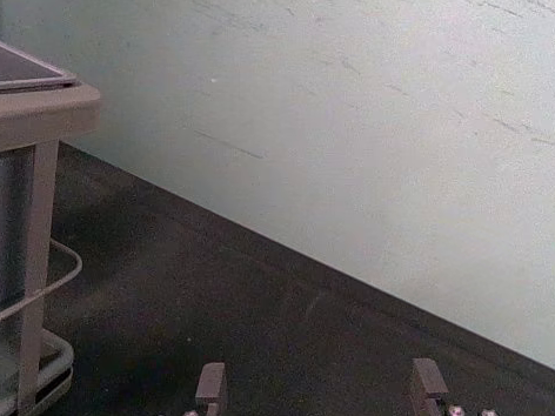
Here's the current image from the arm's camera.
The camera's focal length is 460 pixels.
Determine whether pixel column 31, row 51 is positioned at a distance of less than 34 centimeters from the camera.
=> No
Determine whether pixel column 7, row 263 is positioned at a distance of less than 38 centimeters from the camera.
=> Yes
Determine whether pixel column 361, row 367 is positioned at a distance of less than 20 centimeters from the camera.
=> No
